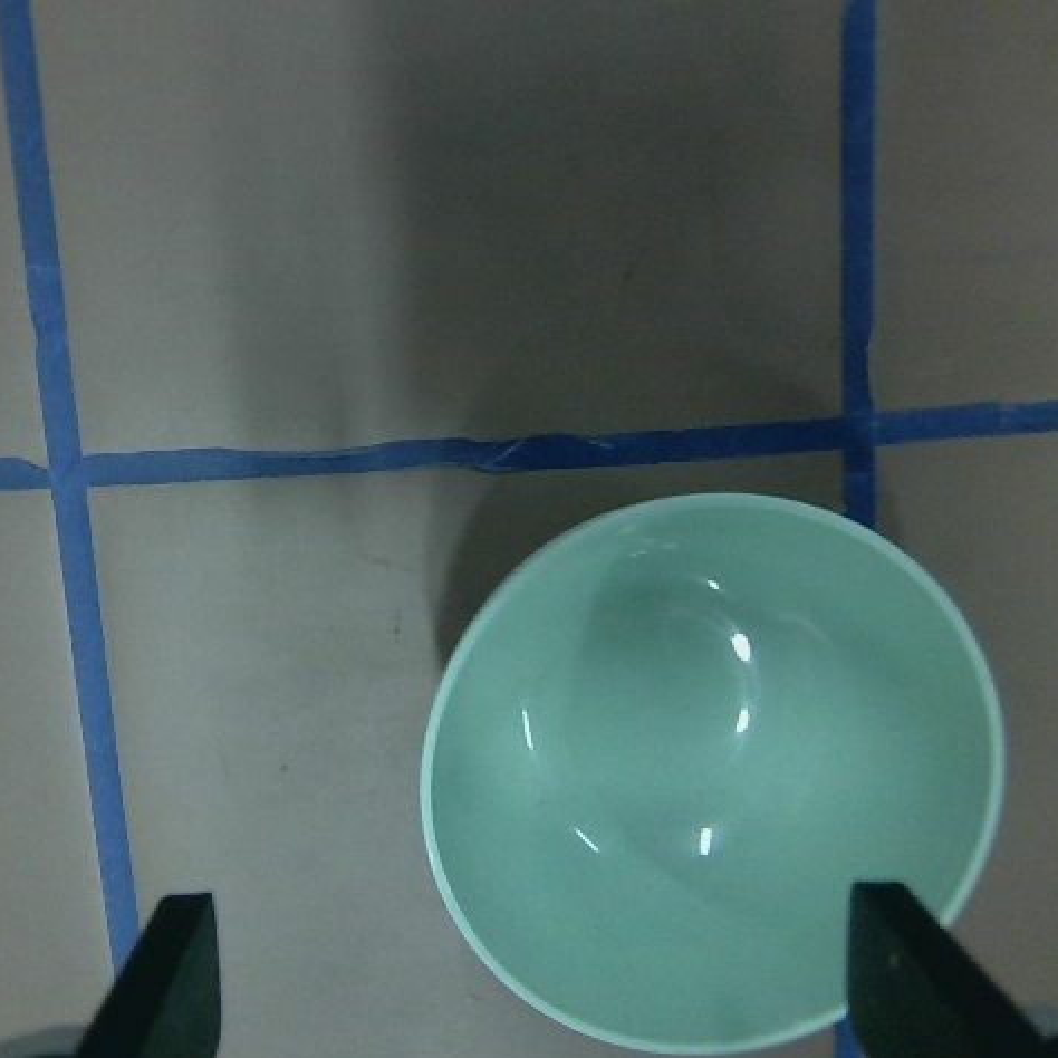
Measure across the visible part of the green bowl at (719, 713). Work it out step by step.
Actual size ≈ 14.8 cm
Edges: (485, 963), (927, 574)
Apparent size = √((927 − 485)² + (963 − 574)²) = 589 px
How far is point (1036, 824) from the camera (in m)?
0.348
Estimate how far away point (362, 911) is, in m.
0.341
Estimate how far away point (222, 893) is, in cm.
33.8
